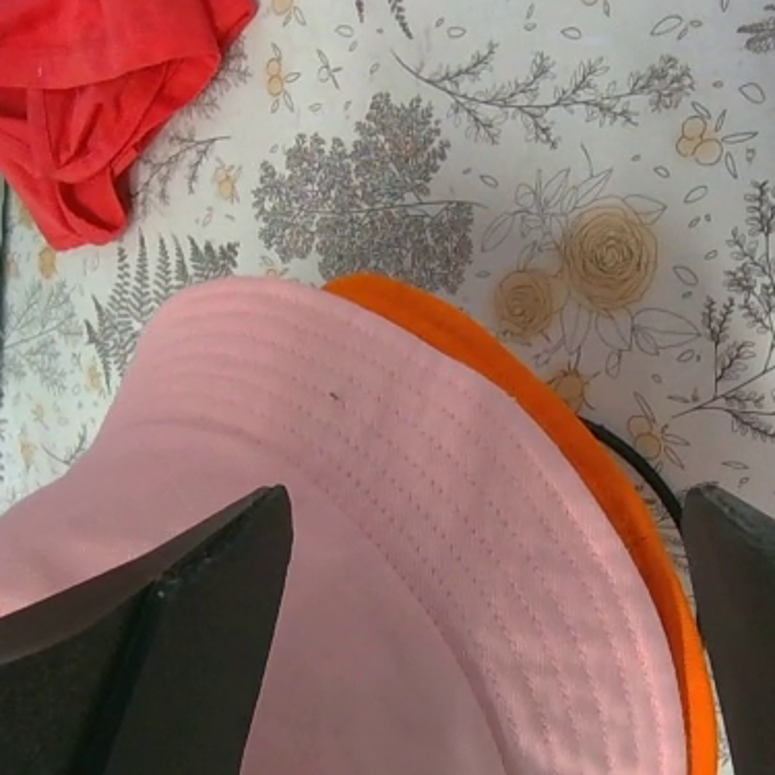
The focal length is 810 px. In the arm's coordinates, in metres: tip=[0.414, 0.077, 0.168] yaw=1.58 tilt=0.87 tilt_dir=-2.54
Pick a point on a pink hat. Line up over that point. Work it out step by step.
Pink hat: pixel (468, 718)
Where the gripper would land: (746, 376)
Offset right in the picture ≈ -0.015 m
Offset up in the picture ≈ -0.057 m
Picture right, in the arm's axes = (cos(yaw), sin(yaw)) = (cos(1.58), sin(1.58)) = (-0.009, 1.000)
Picture up, in the arm's axes = (-sin(yaw), cos(yaw)) = (-1.000, -0.009)
Move = offset right · picture right + offset up · picture up = -0.015 · (-0.009, 1.000) + (-0.057) · (-1.000, -0.009) = (0.057, -0.014) m
Target = tip + move = (0.414, 0.077) + (0.057, -0.014) = (0.471, 0.063) m
Length of the move = √(0.057² + (-0.014)²) = 0.059 m
Lined up before moving (within 0.02 m)? 0.059 ≥ 0.02, so no
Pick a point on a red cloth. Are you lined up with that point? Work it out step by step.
Red cloth: pixel (73, 15)
Where the gripper would land: (746, 376)
Offset right in the picture ≈ -0.323 m
Offset up in the picture ≈ 0.157 m
Picture right, in the arm's axes = (cos(yaw), sin(yaw)) = (cos(1.58), sin(1.58)) = (-0.009, 1.000)
Picture up, in the arm's axes = (-sin(yaw), cos(yaw)) = (-1.000, -0.009)
Move = offset right · picture right + offset up · picture up = -0.323 · (-0.009, 1.000) + 0.157 · (-1.000, -0.009) = (-0.154, -0.324) m
Target = tip + move = (0.414, 0.077) + (-0.154, -0.324) = (0.260, -0.247) m
Length of the move = √((-0.154)² + (-0.324)²) = 0.359 m
Lined up (within 0.02 m)? 0.359 ≥ 0.02, so no
